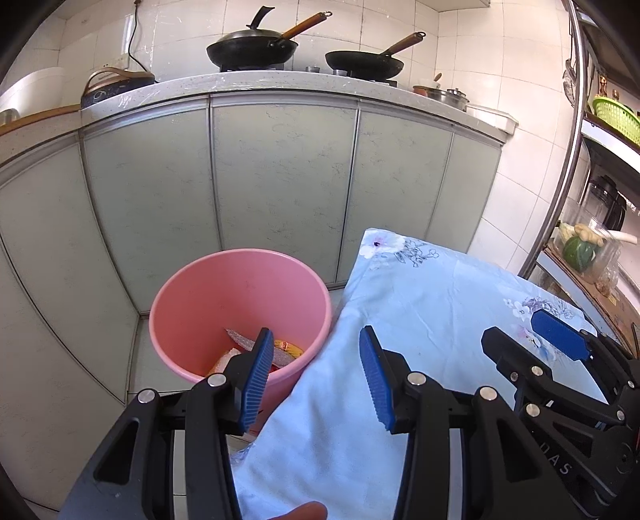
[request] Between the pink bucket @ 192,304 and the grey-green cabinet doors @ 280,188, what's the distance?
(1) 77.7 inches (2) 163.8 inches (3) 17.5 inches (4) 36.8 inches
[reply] 3
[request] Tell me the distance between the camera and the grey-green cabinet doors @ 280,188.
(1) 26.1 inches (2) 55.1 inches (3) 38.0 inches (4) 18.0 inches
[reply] 1
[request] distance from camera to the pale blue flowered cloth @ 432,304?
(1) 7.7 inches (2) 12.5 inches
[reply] 2
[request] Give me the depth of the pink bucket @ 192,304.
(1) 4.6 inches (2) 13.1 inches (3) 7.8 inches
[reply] 2
